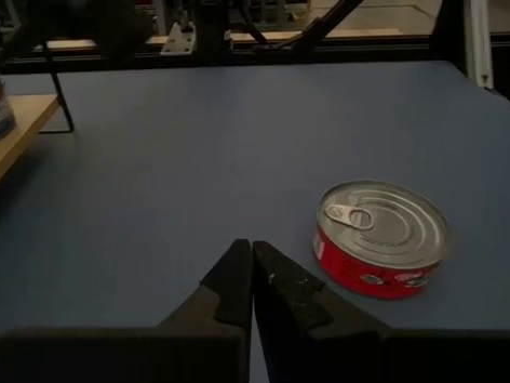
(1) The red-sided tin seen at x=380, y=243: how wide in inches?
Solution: 3.1
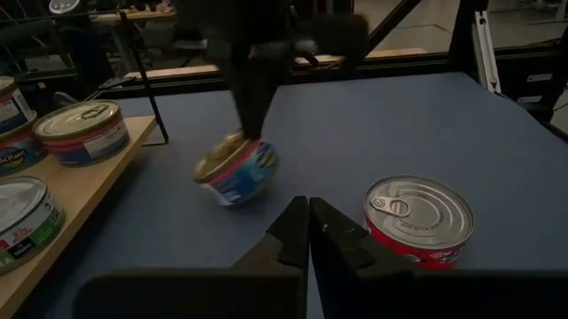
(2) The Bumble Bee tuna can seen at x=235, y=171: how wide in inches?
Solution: 2.7
